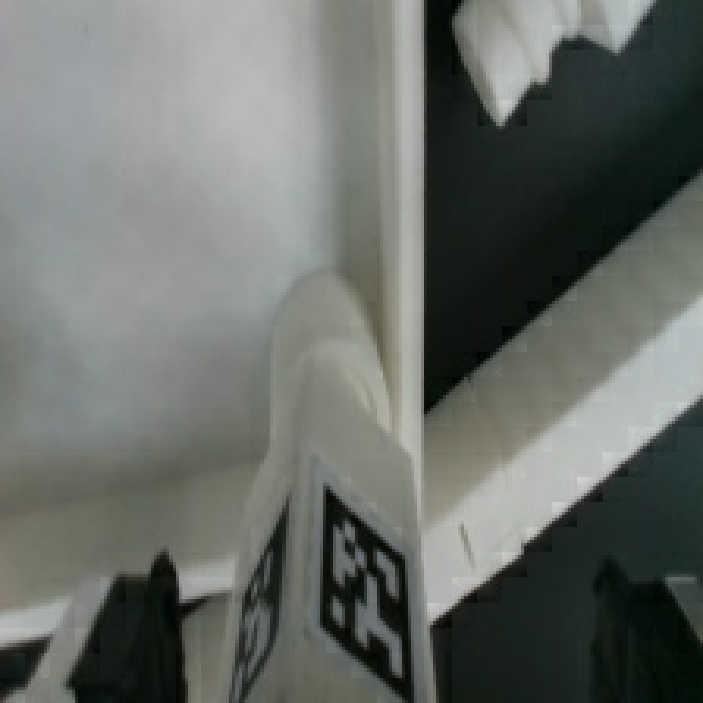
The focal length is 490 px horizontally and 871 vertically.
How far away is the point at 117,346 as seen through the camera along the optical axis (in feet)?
0.480

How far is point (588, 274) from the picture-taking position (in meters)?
0.169

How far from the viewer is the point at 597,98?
15.4 cm

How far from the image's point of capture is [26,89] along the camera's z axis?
4.93 inches

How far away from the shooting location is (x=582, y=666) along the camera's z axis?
225mm

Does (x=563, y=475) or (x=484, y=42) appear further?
(x=563, y=475)

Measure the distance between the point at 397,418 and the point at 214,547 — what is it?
0.063 metres

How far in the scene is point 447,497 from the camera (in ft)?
0.499

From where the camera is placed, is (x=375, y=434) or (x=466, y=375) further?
(x=466, y=375)

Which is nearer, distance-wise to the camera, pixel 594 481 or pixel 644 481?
pixel 594 481

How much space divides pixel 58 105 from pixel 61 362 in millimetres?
42

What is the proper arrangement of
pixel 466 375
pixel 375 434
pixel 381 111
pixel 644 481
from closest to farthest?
pixel 375 434 < pixel 381 111 < pixel 466 375 < pixel 644 481

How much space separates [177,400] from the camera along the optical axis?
0.503 feet

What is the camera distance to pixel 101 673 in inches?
2.64

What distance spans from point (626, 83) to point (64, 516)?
0.190 metres

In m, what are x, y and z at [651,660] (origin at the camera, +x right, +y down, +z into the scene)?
(0.043, 0.026, 0.072)

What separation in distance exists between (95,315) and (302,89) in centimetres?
7.0

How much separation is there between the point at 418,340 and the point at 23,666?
157 millimetres

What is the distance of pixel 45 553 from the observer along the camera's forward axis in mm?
147

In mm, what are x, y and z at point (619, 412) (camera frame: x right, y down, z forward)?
(78, 11, 148)

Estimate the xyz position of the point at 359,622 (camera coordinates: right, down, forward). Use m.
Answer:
(0.000, 0.028, 0.088)

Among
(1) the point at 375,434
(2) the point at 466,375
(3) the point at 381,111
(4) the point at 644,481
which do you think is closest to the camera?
(1) the point at 375,434

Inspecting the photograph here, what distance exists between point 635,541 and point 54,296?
0.723 ft
